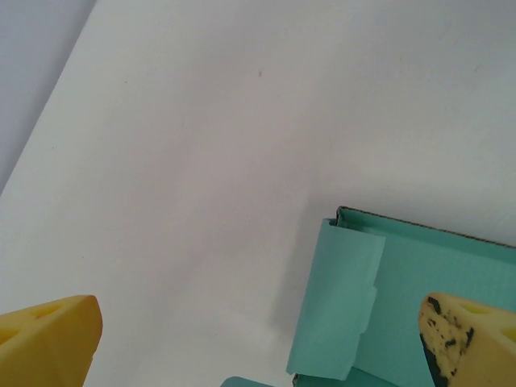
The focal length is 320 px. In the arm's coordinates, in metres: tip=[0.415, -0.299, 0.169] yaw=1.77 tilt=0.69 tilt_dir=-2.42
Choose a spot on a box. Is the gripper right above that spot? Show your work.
Box: at (419, 290)
Spot straight below the gripper: (341, 264)
Gap right in the picture ≈ 0.050 m
Gap up in the picture ≈ -0.015 m
Picture right, in the arm's axes = (cos(yaw), sin(yaw)) = (cos(1.77), sin(1.77)) = (-0.198, 0.980)
Picture up, in the arm's axes = (-sin(yaw), cos(yaw)) = (-0.980, -0.198)
Move = gap right * picture right + gap up * picture up = 0.050 * (-0.198, 0.980) + (-0.015) * (-0.980, -0.198) = (0.005, 0.052) m
Goal = tip + move = (0.415, -0.299) + (0.005, 0.052) = (0.420, -0.247) m
Distance to move = sqrt(0.005^2 + 0.052^2) = 0.052 m
Lined up (within 0.02 m)? 0.052 >= 0.02, so no
